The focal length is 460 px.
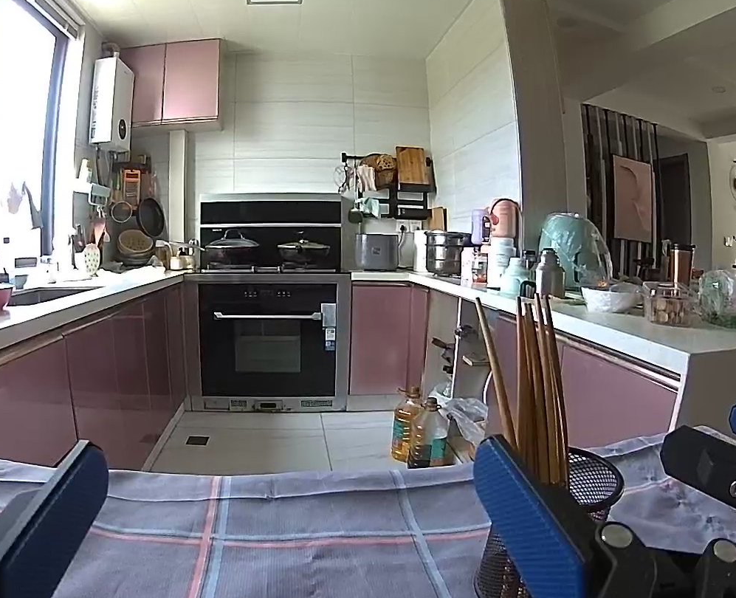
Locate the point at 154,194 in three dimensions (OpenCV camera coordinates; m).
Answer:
(-1.351, -0.690, 2.648)

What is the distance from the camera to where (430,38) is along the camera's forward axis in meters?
2.540

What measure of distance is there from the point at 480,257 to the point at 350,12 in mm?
1550

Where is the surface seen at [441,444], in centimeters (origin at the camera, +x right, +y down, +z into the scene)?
(31.7, 59.7, 181.1)

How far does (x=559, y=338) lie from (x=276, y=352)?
166.8 cm

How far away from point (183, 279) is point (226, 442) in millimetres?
887

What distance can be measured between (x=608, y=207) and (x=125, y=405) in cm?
361.2

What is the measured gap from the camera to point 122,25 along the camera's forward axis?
1.992m

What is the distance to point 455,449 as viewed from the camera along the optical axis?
5.925ft

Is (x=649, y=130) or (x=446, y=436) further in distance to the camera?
(x=649, y=130)

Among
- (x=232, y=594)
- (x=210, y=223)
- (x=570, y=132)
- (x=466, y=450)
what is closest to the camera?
(x=232, y=594)

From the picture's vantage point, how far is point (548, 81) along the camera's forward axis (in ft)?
5.978

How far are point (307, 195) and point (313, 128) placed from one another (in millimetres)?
479

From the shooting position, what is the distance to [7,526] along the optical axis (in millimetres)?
59

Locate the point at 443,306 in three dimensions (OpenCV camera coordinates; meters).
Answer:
(0.345, 0.034, 2.061)

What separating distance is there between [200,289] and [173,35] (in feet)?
5.281

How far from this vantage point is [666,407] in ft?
2.234

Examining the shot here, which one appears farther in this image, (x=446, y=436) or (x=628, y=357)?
(x=446, y=436)

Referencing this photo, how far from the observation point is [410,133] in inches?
116.76

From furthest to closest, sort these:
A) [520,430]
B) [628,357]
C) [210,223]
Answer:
[210,223]
[628,357]
[520,430]

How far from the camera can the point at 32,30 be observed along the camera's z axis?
58.29 inches

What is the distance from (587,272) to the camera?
162.1 cm

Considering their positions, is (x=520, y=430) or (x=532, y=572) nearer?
(x=532, y=572)
